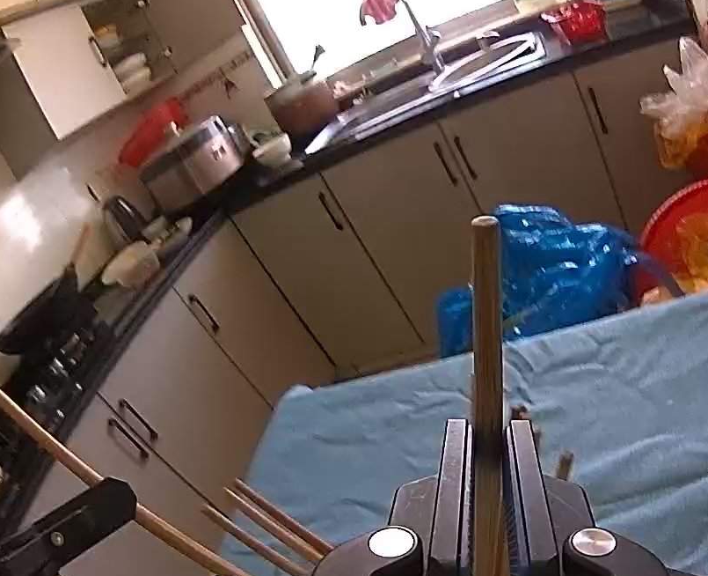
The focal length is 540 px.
the spot at (82,300) depth from viewpoint: 1.37 m.
the spot at (532,482) camera depth: 0.09 m.
the spot at (536,193) depth: 1.37 m.
